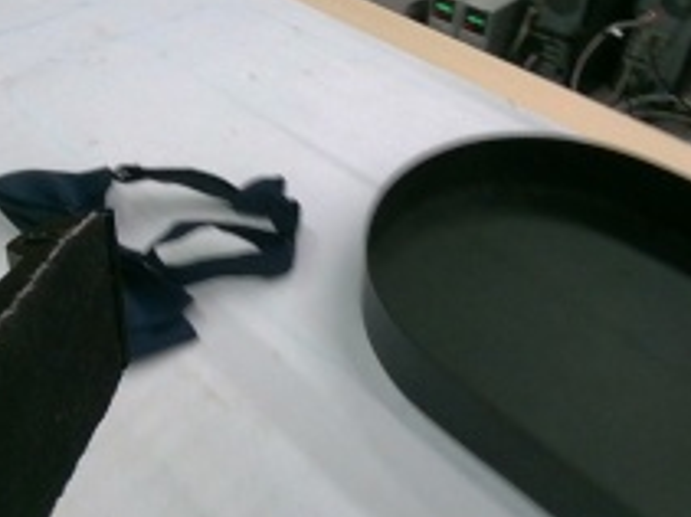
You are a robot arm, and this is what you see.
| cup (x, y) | not in frame |
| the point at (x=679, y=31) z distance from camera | 156.9 centimetres |
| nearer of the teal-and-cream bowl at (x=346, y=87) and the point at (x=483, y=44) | no teal-and-cream bowl in view |
